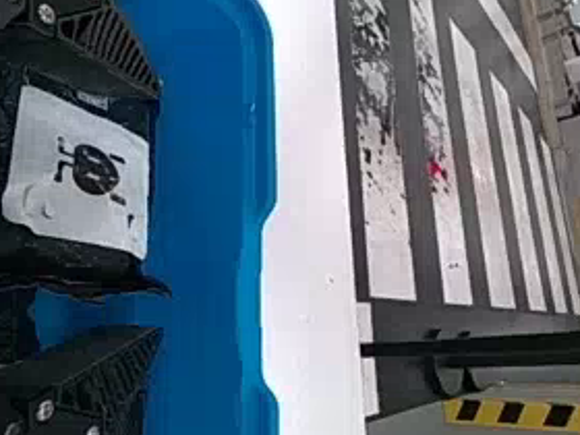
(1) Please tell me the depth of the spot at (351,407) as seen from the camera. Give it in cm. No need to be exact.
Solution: The spot at (351,407) appears at a camera distance of 35 centimetres.
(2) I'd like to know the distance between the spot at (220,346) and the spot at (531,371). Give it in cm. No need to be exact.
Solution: distance from the spot at (220,346) to the spot at (531,371) is roughly 358 centimetres
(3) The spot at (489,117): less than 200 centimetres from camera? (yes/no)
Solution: No
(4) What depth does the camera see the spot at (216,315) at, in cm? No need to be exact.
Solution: The z-distance from the camera to the spot at (216,315) is 20 centimetres.
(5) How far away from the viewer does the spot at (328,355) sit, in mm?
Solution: The spot at (328,355) appears at a camera distance of 344 millimetres.
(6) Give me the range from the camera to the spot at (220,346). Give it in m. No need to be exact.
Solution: From the viewpoint of this photo, the spot at (220,346) is 0.20 metres away.
